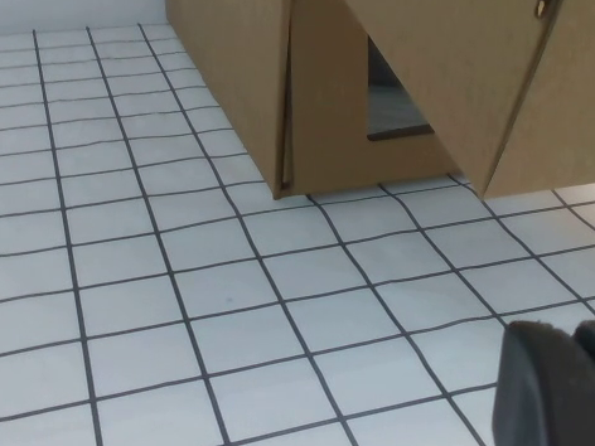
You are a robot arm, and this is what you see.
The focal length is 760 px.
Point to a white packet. I can't tell, because I don't see any white packet.
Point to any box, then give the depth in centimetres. <238, 32>, 47.1 cm
